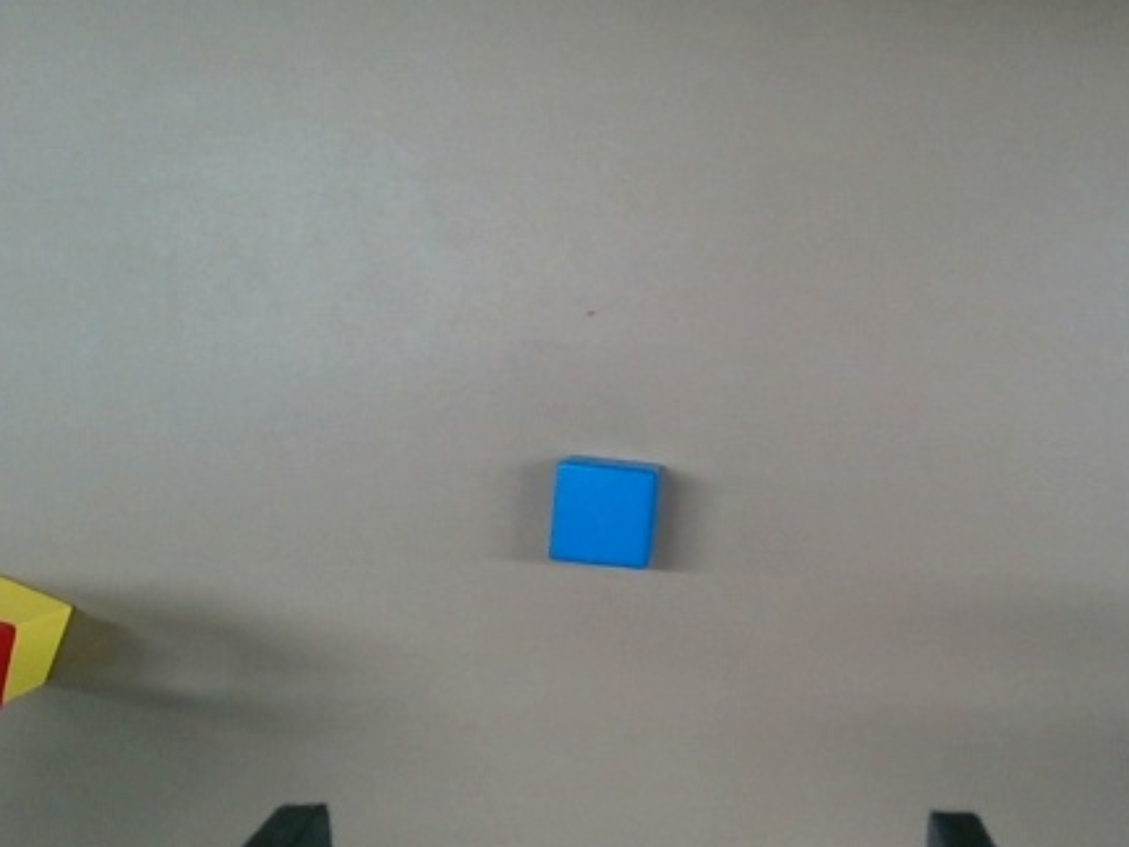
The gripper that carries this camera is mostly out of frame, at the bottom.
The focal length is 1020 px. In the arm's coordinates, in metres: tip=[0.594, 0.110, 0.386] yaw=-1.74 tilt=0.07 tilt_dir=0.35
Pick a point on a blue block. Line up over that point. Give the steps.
Blue block: pixel (605, 516)
Where the gripper would land: (704, 537)
Error right in the picture ≈ -0.047 m
Error up in the picture ≈ 0.016 m
Picture right, in the arm's axes = (cos(yaw), sin(yaw)) = (cos(-1.74), sin(-1.74)) = (-0.168, -0.986)
Picture up, in the arm's axes = (-sin(yaw), cos(yaw)) = (0.986, -0.168)
Move = error right × picture right + error up × picture up = -0.047 × (-0.168, -0.986) + 0.016 × (0.986, -0.168) = (0.024, 0.044) m
Goal = tip + move = (0.594, 0.110) + (0.024, 0.044) = (0.618, 0.154) m
Distance to move = √(0.024² + 0.044²) = 0.050 m
Already lined up (within 0.02 m)? 0.050 ≥ 0.02, so no
